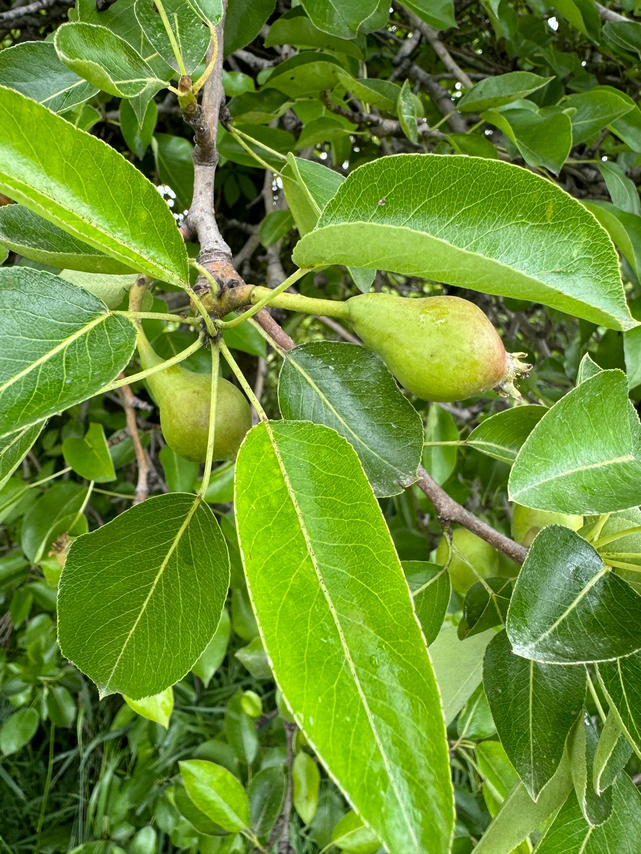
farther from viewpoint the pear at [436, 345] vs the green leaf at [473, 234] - the pear
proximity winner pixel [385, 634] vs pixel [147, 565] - pixel [385, 634]
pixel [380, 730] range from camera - 16 cm
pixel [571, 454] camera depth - 20 cm
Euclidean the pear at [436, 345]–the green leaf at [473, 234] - 3 cm
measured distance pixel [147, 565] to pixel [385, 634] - 7 cm
